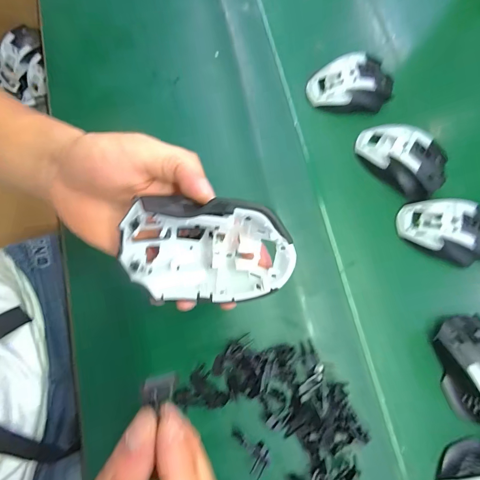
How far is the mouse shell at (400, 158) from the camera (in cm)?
38.4
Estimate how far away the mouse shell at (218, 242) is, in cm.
21.3
